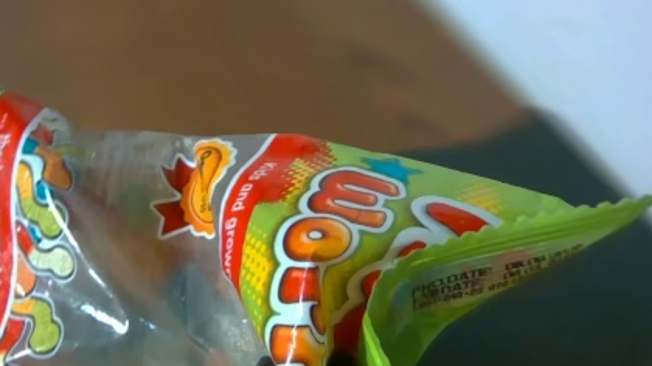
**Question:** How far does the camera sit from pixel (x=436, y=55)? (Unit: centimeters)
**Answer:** 47.7cm.

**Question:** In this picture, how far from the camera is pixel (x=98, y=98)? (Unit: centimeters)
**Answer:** 44.7cm.

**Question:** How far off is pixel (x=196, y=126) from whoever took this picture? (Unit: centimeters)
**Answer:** 43.0cm.

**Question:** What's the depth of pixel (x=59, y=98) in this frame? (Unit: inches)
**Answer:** 17.6in.

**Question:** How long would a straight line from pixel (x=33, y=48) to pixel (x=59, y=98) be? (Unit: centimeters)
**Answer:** 7.8cm.

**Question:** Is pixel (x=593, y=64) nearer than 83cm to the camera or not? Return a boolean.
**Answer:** True

